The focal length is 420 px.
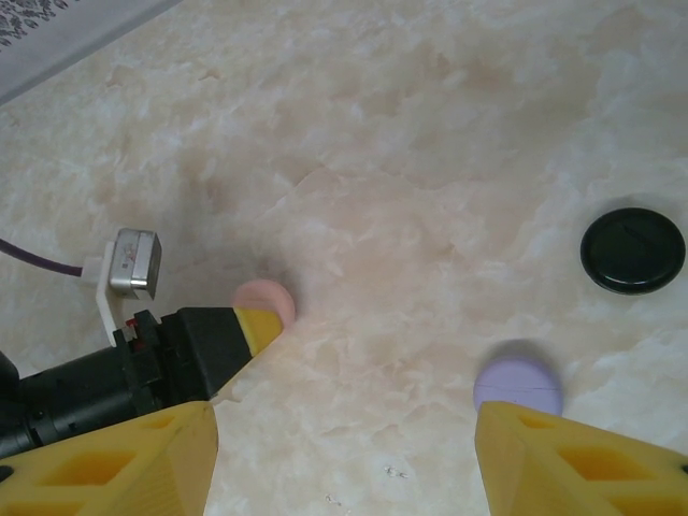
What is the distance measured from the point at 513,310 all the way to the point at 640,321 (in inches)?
2.68

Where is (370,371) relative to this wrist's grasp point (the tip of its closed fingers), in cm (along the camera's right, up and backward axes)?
(1.8, -4.3, -20.9)

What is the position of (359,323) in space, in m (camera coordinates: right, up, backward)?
(0.011, -0.045, -0.313)

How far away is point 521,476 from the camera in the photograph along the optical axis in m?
0.07

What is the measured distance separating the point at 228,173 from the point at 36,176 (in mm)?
332

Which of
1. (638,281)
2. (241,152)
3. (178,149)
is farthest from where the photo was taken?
(178,149)

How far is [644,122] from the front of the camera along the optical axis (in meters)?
0.26

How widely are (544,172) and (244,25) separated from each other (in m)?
0.33

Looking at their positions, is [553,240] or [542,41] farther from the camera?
[542,41]

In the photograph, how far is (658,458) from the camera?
0.215 feet

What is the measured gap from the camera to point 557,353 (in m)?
0.25

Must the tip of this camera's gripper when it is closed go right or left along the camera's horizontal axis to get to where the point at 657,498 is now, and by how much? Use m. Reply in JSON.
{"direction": "right", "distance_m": 0.042}

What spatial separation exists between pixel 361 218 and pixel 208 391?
16.5cm

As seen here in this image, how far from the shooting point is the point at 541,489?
64 millimetres

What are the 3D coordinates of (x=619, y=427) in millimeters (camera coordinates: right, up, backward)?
(154, -92, -233)

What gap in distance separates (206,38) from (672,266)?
45.8 cm

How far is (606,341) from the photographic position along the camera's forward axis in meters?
0.24

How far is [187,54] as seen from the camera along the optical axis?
45.5 cm

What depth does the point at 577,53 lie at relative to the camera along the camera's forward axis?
0.28m

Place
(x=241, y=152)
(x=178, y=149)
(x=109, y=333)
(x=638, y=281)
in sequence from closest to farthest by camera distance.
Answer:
(x=638, y=281) → (x=109, y=333) → (x=241, y=152) → (x=178, y=149)

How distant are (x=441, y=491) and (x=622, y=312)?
0.16 metres

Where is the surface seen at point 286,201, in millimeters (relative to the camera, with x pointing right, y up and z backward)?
(-49, 52, -362)

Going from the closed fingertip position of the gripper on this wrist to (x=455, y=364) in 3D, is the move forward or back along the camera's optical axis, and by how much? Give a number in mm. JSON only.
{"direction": "forward", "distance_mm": 185}

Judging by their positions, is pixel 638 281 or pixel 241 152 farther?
pixel 241 152

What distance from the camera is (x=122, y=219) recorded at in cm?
45.4

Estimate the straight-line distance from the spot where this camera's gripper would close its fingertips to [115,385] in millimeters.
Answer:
191

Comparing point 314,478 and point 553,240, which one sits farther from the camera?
point 314,478
